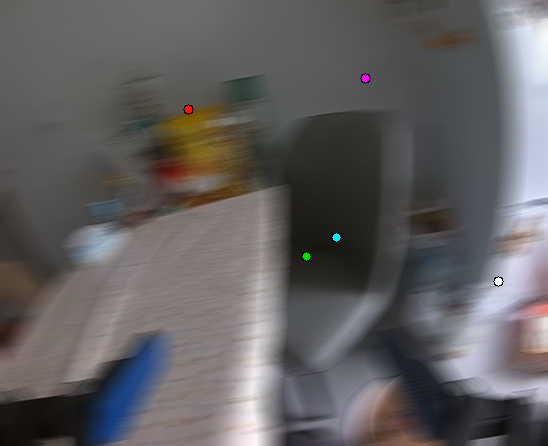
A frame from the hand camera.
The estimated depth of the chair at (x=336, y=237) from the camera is 0.908 m.
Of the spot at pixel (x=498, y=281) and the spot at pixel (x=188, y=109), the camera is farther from the spot at pixel (x=188, y=109).
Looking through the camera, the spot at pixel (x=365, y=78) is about 0.985 m away.
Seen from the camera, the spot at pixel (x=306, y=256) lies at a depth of 0.955 m.
